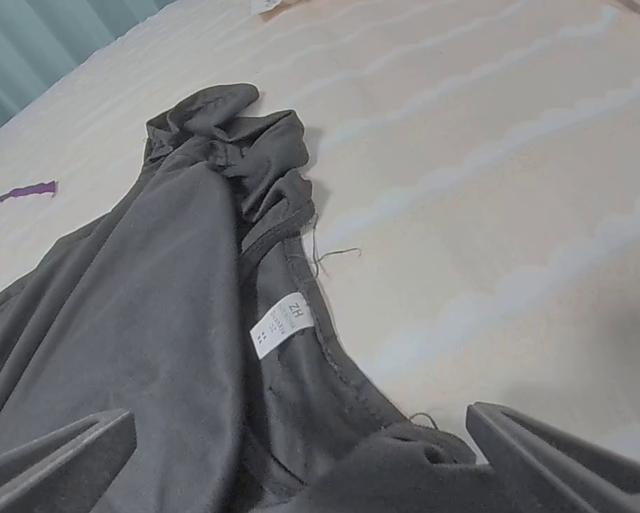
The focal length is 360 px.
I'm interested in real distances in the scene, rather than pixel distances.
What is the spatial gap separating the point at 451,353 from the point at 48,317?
0.27m

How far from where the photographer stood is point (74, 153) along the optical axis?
0.43 meters

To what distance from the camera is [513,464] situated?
7.5 cm

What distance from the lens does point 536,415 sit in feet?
0.40

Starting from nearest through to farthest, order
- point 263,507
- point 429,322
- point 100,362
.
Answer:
1. point 263,507
2. point 429,322
3. point 100,362

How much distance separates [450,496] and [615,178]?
173 mm

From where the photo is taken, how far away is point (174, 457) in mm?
145

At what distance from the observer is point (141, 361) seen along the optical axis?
7.11 inches

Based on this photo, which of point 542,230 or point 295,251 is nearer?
point 542,230

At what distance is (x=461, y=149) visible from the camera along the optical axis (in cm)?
20.5

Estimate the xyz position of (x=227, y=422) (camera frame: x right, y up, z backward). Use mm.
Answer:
(-38, -71, -144)

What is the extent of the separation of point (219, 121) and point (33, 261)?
0.25 m

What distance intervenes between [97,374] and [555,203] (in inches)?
10.46

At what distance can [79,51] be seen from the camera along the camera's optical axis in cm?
115.3

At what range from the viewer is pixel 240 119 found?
0.28 m

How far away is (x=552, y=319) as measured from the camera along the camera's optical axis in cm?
13.8

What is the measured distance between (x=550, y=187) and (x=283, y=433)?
175mm

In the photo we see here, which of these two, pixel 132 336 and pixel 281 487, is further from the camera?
pixel 132 336

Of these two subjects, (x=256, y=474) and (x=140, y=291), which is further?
(x=140, y=291)

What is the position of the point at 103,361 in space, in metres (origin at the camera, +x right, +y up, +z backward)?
(-0.126, -0.064, -0.189)

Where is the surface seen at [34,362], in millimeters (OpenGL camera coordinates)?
(-197, -77, -205)

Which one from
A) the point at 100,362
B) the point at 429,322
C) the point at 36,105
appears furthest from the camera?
the point at 36,105

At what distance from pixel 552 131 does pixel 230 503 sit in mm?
249
